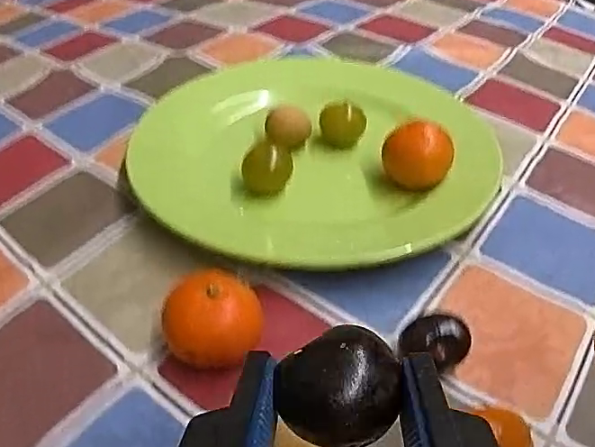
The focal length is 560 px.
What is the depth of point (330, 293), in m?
0.253
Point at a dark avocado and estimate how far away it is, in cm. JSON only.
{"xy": [336, 389], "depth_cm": 11.1}
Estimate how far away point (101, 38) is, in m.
0.493
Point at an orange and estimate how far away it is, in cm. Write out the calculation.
Position in the image: (416, 154)
Endpoints: (382, 155), (454, 155)
Size in pixels = 454 - 382 = 72 px
True size: about 3.9 cm
Distance = focal length * true size / size in pixels = 560 * 3.9 / 72 = 30.3 cm
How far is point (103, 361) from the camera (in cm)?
21.5
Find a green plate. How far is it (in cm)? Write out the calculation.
Position in the image: (336, 214)
Endpoints: (126, 163), (501, 163)
Size in pixels = 501 - 126 = 375 px
True size: about 21.3 cm
Distance = focal length * true size / size in pixels = 560 * 21.3 / 375 = 31.8 cm
